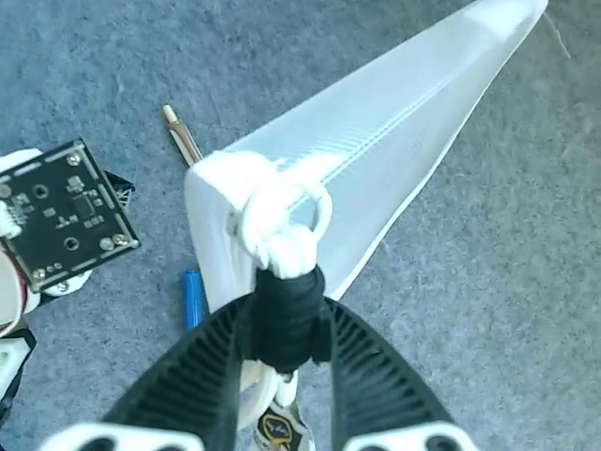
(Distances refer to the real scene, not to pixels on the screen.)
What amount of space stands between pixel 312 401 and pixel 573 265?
0.223m

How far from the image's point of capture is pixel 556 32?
33.5 centimetres

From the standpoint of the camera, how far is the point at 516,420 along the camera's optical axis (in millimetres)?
312

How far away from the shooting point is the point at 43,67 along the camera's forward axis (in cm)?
27.1

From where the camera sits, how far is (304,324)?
0.367ft

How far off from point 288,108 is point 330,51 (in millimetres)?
53

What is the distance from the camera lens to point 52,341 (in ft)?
0.873

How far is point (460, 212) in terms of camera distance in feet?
1.031

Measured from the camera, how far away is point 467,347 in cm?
30.9

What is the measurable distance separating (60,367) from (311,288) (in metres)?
0.234

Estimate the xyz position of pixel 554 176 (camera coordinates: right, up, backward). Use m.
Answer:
(0.187, 0.039, -0.328)

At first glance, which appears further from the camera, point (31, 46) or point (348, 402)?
point (31, 46)

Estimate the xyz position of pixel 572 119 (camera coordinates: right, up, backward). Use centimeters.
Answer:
(20.5, 8.4, -33.4)

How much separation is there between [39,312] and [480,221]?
30.6 cm

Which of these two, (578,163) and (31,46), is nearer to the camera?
(31,46)

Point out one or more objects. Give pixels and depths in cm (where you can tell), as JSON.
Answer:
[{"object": "grey-carpeted bench", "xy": [526, 309], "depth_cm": 31.9}, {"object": "white mesh pouch", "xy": [394, 132]}, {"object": "knotted white cord", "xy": [282, 221]}]

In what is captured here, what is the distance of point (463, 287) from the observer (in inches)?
12.26
